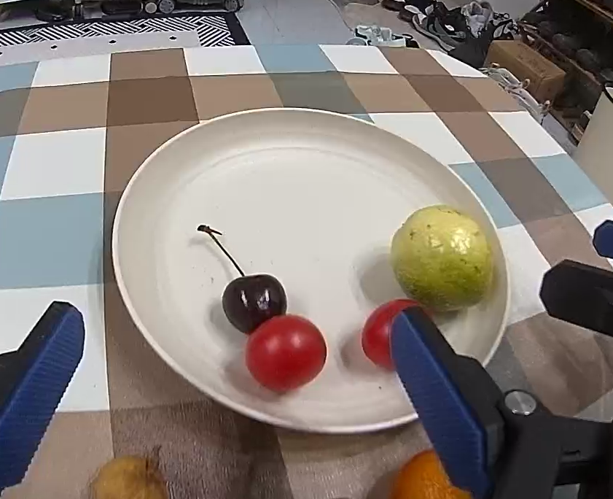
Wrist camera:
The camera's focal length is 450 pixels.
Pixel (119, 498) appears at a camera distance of 131 mm.
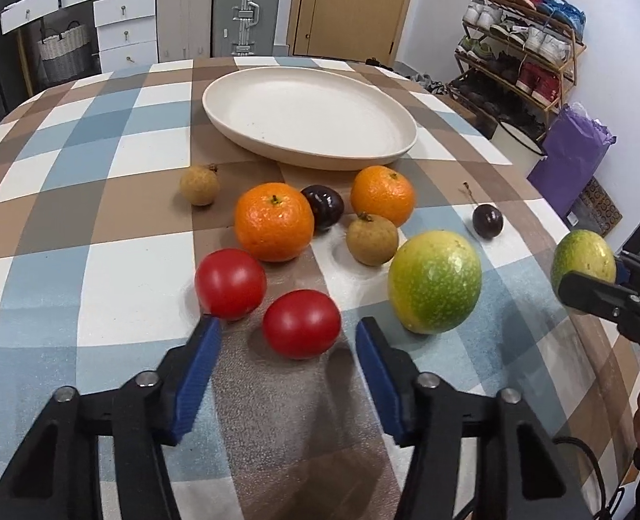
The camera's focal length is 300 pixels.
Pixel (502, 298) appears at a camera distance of 181 mm.
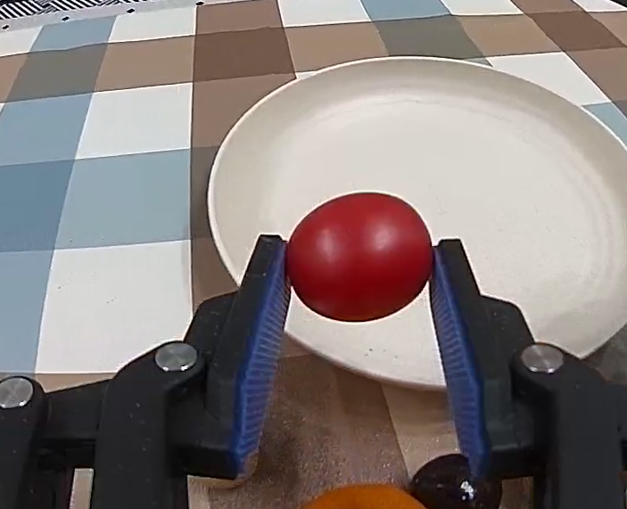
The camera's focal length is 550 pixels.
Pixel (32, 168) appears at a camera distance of 292 mm.
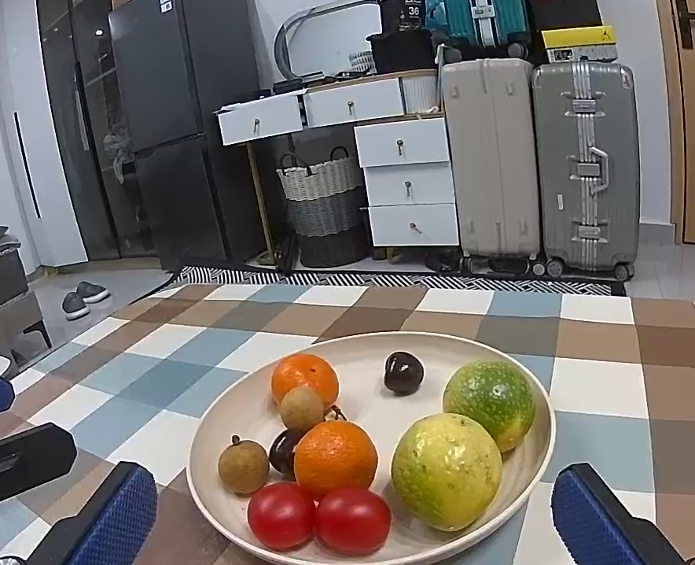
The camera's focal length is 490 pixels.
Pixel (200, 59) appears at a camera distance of 2133 mm.
